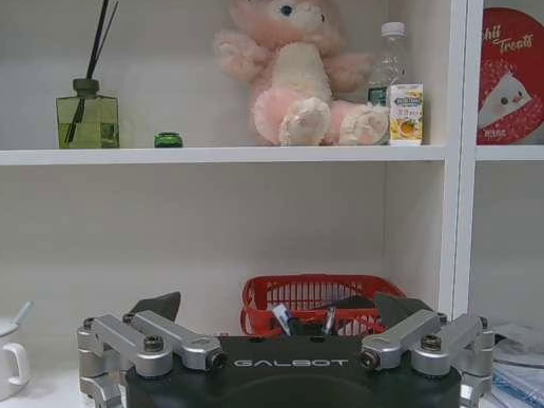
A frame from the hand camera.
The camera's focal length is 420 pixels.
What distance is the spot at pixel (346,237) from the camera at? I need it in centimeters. 76.9cm
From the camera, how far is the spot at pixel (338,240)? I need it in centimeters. 76.9cm
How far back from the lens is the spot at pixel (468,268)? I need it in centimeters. 49.5cm
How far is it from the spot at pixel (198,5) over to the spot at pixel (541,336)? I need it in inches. 32.5in
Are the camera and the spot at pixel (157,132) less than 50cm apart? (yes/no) no
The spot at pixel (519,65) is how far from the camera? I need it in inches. 26.3in
